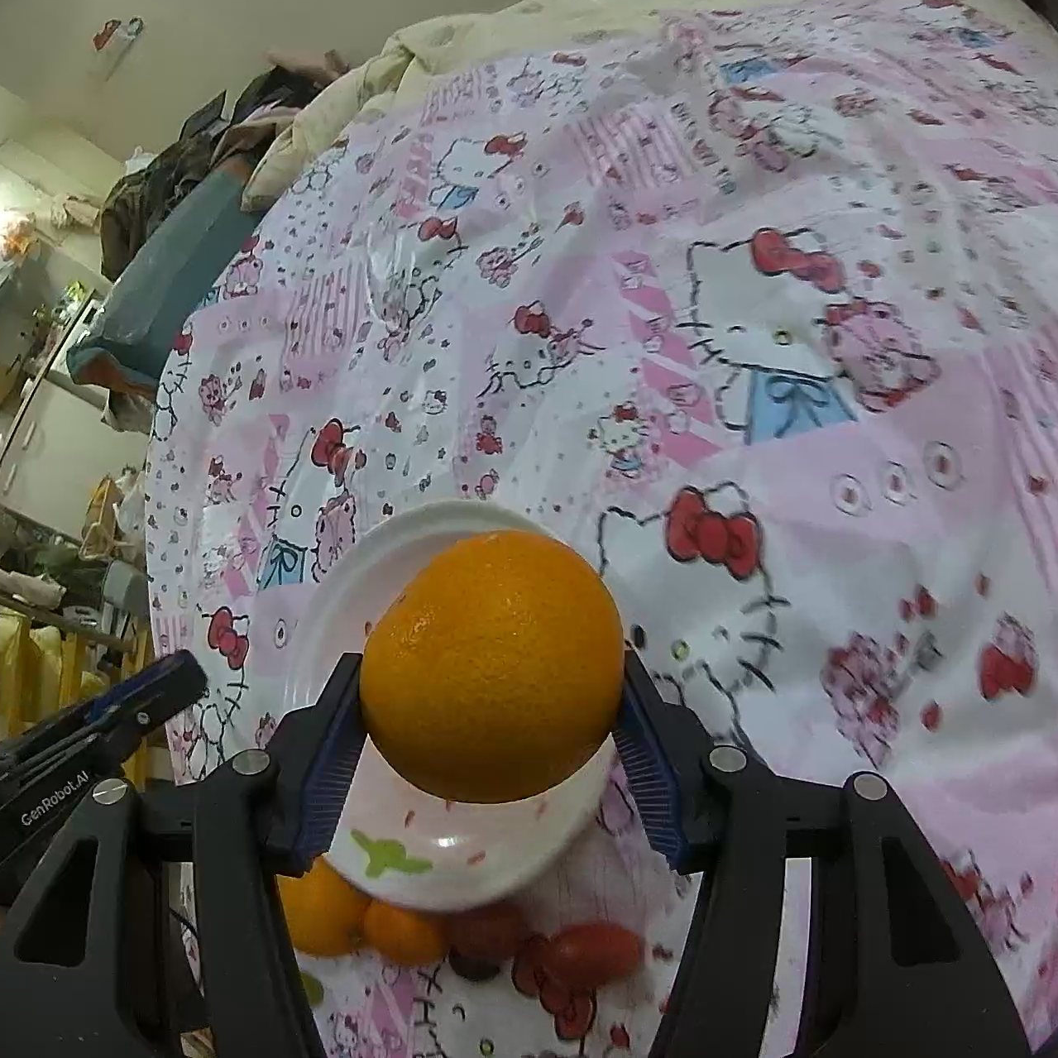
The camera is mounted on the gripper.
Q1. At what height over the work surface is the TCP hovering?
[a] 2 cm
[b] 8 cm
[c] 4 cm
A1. [b]

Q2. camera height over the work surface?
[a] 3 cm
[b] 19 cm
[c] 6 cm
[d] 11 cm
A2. [b]

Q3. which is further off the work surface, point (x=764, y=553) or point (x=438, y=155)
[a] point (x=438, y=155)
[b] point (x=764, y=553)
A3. [a]

